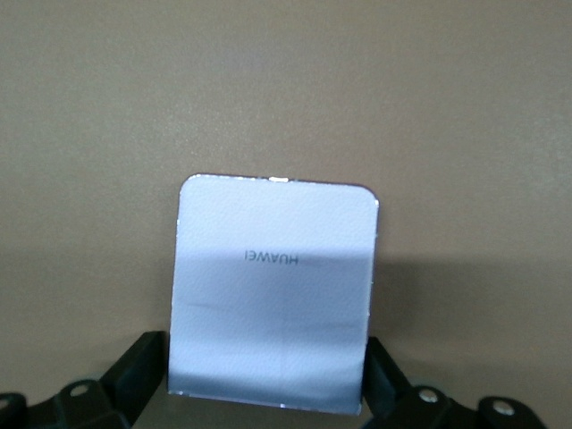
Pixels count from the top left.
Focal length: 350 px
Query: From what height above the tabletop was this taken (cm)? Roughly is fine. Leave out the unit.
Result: 14
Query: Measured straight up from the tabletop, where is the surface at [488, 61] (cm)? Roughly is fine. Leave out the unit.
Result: 0
